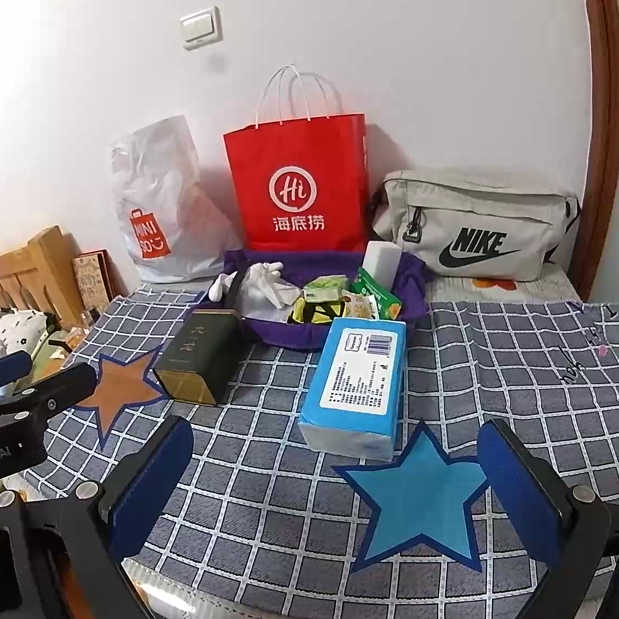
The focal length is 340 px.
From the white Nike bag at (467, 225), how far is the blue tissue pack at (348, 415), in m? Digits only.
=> 0.380
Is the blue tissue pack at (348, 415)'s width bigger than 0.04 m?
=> Yes
